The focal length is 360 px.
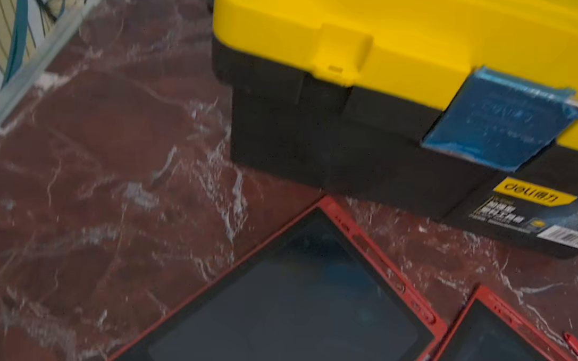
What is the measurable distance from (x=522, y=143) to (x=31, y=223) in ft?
1.143

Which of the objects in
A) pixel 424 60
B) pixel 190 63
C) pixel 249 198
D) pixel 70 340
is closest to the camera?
pixel 424 60

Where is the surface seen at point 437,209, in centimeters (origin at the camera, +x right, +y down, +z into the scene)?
(12.9, 2.6, 32.5)

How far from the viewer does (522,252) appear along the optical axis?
34.8cm

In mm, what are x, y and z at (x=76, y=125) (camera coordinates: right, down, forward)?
(-196, -47, 322)

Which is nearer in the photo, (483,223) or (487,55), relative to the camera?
(487,55)

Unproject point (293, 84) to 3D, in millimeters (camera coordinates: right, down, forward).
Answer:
(2, -53, 227)

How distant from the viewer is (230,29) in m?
0.207

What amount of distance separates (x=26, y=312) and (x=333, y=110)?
0.825 feet

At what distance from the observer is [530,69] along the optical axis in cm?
20.9

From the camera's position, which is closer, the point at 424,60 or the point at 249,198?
the point at 424,60

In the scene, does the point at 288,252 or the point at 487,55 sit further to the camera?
the point at 288,252

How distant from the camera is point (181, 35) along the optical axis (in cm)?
41.2

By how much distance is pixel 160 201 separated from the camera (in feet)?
0.977

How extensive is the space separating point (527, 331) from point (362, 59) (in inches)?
10.14

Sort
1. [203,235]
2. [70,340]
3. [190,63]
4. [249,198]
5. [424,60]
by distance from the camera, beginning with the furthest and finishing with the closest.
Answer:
[190,63], [249,198], [203,235], [70,340], [424,60]

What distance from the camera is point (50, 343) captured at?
8.79 inches

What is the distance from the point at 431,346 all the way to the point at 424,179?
0.402ft

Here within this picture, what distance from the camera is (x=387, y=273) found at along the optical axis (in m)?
0.305

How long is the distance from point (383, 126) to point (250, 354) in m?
0.173

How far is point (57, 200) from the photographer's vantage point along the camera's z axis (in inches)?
11.01

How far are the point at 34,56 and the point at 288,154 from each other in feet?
1.103

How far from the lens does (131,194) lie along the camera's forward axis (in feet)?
0.969
